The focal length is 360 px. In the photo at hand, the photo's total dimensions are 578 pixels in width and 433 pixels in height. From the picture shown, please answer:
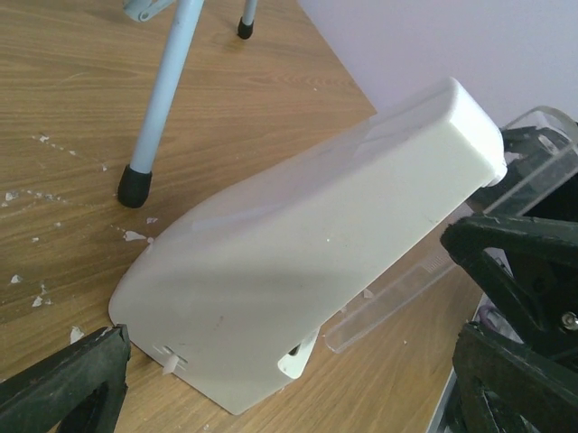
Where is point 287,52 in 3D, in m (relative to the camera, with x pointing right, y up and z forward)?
(0.000, 0.250, 0.527)

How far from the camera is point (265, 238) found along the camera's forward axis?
0.135 meters

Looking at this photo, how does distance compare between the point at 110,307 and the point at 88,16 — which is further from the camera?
the point at 88,16

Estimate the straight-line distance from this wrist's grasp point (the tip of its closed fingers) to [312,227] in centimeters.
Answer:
4.6

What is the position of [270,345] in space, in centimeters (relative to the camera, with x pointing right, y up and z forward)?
(-0.8, -6.0, 16.7)

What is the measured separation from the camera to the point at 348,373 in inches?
11.36

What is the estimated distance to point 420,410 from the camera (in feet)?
1.046

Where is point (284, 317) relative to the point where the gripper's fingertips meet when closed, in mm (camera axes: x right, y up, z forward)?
(-2, -8, 59)

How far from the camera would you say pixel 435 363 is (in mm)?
369

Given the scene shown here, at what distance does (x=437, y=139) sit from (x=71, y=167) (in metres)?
0.226

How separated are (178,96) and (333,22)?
487 mm

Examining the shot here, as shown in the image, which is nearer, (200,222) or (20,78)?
(200,222)

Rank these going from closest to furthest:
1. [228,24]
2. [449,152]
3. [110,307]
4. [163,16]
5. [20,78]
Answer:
[449,152], [110,307], [20,78], [163,16], [228,24]

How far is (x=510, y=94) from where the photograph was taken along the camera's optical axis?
556 millimetres

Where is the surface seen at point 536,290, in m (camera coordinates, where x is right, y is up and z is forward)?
(0.118, -0.033, 0.166)

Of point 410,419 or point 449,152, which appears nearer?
point 449,152

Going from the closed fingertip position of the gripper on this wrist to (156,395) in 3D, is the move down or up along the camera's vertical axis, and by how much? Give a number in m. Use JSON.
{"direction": "down", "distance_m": 0.064}

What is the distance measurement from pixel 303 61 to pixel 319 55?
0.231 ft

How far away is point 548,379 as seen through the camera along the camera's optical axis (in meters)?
0.063

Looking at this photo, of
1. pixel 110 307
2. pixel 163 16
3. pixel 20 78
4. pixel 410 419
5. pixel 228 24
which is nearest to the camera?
pixel 110 307

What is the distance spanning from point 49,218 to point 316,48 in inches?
21.13

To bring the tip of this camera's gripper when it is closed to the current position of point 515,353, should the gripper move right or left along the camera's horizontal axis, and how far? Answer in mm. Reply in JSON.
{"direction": "right", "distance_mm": 47}

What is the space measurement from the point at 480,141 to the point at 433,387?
32.1 cm

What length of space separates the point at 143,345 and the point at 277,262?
0.363 feet

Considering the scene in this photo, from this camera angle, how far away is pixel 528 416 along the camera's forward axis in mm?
65

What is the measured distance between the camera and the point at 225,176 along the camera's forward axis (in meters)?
0.316

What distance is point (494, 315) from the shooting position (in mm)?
490
